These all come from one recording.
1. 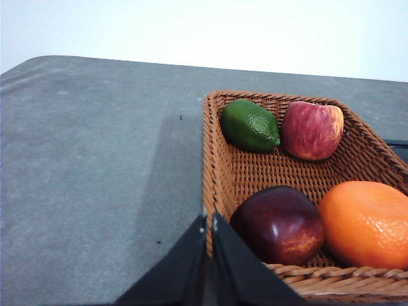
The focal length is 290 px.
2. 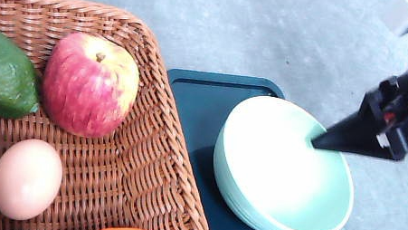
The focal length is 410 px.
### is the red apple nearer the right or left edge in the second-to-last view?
Right.

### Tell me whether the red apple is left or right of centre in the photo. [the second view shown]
Left.

